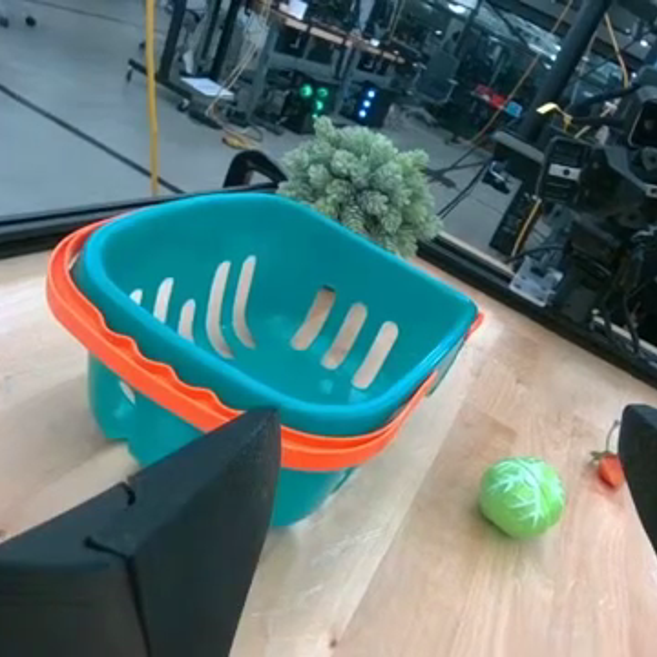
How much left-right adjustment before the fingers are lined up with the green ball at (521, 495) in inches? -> right: 2.3
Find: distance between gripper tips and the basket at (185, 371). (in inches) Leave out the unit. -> 5.7
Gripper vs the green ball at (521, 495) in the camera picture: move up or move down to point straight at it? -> down
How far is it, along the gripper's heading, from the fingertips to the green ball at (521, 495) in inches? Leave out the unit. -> 7.6
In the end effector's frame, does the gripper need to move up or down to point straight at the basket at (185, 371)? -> down
